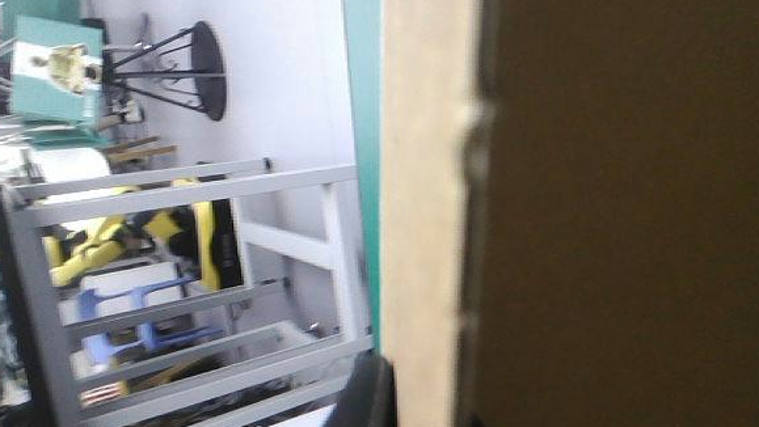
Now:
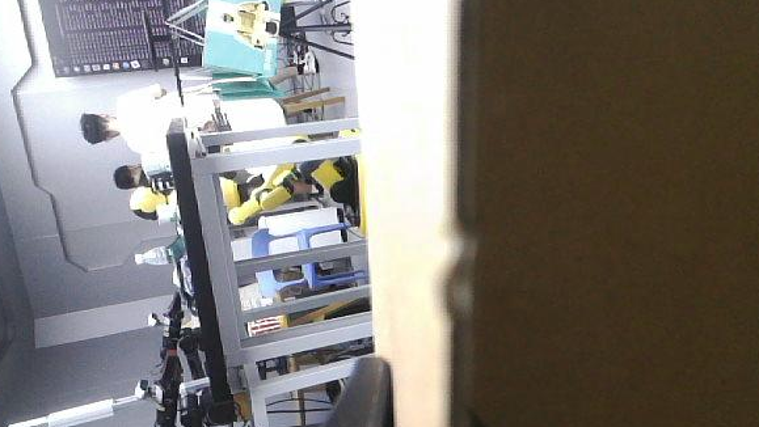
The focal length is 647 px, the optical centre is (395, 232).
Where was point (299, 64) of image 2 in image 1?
[120, 113]
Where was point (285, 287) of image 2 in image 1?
[120, 351]
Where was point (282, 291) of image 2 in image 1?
[118, 355]
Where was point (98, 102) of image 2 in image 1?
out of view
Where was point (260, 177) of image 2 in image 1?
[82, 233]
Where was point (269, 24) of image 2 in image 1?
[88, 69]
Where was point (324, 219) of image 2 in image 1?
[159, 275]
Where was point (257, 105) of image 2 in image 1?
[77, 155]
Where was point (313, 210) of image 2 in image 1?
[145, 266]
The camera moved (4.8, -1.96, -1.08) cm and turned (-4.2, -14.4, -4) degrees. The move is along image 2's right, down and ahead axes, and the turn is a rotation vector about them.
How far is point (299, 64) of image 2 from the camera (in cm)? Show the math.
Match in image 1: (120, 113)
Lens distortion: small
Without the rotation = (120, 113) rotated by (4.2, 14.4, 4) degrees = (304, 60)
Shift in x = 304 − 299 = 5 px, too small to triangulate
Estimated depth ≈ 388.2 cm
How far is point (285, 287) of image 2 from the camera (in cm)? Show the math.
Match in image 1: (120, 351)
Lens distortion: small
Without the rotation = (120, 351) rotated by (4.2, 14.4, 4) degrees = (293, 283)
Shift in x = 293 − 285 = 8 px, too small to triangulate
Estimated depth ≈ 352.8 cm
